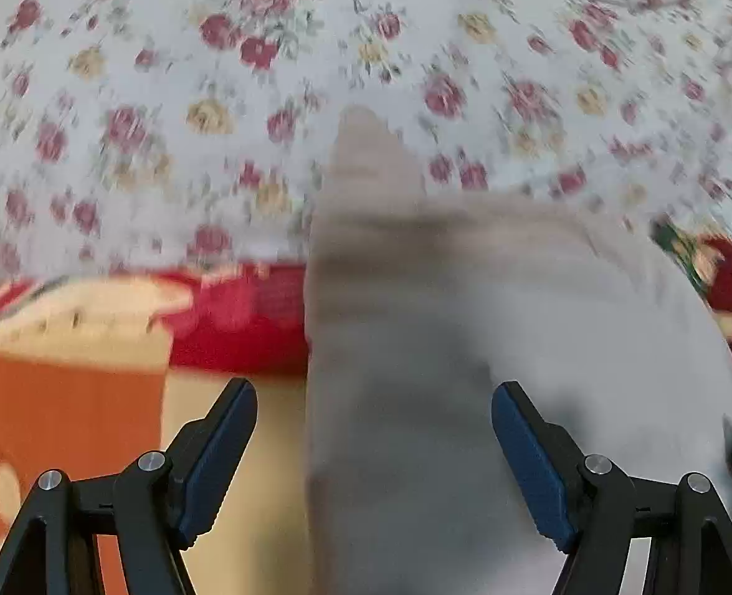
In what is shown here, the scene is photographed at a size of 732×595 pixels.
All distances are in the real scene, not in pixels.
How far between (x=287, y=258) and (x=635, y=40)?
1.109ft

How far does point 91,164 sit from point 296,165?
139mm

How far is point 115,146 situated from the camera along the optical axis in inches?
7.55

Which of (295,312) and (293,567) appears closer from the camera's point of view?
(293,567)

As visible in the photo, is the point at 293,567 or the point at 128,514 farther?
the point at 293,567

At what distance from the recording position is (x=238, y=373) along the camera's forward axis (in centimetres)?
18.3

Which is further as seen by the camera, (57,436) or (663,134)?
(663,134)

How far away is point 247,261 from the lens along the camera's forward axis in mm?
221

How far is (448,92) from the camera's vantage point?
214 millimetres

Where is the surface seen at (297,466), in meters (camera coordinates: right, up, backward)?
(-0.031, -0.075, -0.158)

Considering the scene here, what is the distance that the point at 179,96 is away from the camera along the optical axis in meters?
0.188

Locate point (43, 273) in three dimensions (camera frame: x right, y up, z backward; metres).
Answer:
(-0.242, 0.017, -0.214)

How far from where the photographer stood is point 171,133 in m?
0.196

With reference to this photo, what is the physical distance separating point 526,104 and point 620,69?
0.107 meters

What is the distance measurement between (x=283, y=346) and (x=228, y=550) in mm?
105

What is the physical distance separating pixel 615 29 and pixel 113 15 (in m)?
0.373

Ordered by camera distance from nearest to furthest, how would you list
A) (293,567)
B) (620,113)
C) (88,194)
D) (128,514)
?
(128,514) → (293,567) → (88,194) → (620,113)

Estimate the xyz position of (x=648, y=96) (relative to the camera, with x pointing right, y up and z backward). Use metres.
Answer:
(0.237, 0.170, -0.227)

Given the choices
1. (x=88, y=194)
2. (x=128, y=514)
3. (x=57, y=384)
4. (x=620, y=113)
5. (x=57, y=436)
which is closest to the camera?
(x=128, y=514)

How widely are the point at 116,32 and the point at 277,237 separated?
0.180 metres

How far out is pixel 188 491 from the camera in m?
0.067

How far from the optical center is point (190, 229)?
0.227 m

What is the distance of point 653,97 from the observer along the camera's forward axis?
0.227 meters
